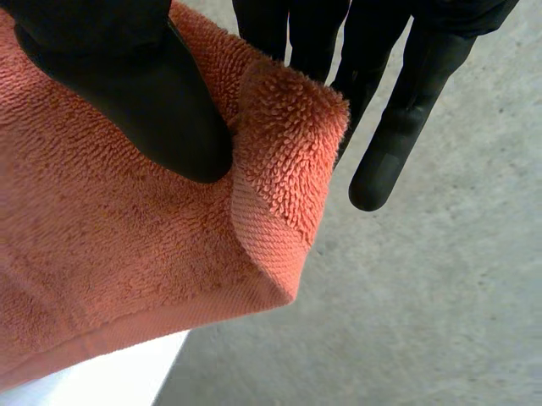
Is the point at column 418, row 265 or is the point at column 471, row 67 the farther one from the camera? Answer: the point at column 418, row 265
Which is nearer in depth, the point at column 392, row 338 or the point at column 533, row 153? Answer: the point at column 533, row 153
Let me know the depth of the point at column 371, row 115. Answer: 649mm
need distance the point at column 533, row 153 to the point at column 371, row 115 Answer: 318mm
